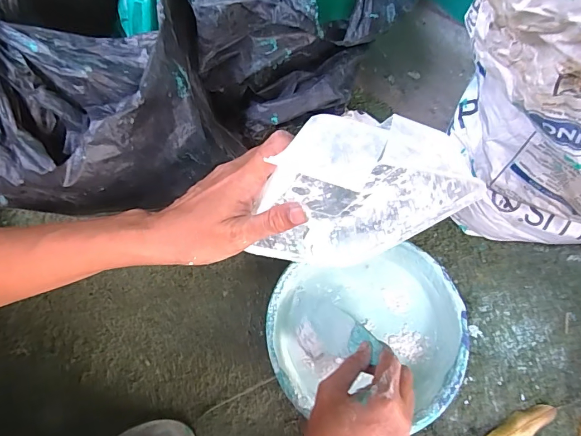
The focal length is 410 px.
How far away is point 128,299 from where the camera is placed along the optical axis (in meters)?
0.487

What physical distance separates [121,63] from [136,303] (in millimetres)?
286

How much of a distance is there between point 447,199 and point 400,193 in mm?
45

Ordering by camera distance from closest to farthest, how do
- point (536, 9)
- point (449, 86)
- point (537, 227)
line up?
point (536, 9), point (537, 227), point (449, 86)

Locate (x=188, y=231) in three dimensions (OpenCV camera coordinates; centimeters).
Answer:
(-7.2, 0.9, 28.9)

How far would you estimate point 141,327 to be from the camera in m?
0.481

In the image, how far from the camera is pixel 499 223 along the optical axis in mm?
456

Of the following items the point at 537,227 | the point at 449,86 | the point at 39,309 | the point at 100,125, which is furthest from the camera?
the point at 449,86

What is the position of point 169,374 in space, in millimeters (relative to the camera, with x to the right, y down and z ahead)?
(-139, 180, 468)

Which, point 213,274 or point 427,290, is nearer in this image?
point 427,290

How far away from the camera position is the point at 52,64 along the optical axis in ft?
0.950

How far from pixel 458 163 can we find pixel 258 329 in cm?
31.6

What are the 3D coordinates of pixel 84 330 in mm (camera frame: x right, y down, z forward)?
(-243, 133, 481)

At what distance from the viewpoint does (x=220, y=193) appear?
29.2cm

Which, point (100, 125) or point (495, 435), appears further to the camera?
point (495, 435)

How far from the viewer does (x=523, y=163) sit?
363 millimetres

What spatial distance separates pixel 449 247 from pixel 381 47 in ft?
0.999

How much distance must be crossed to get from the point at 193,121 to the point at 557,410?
48.5 cm

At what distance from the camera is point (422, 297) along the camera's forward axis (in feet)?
1.469

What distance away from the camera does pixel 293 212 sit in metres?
0.268

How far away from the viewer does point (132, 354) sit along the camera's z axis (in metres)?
0.474

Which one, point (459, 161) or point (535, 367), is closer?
point (459, 161)

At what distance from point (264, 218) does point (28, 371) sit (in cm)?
39.6
